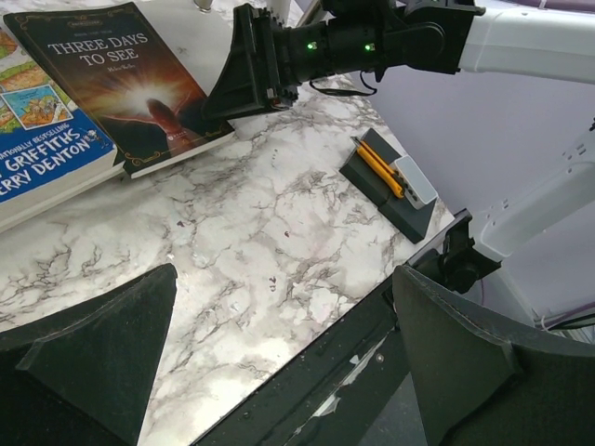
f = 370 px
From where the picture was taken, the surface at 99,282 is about 363 mm away.
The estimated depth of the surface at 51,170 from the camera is 290 mm.
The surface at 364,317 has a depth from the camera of 536 mm.
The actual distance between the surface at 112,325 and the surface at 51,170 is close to 253 mm.
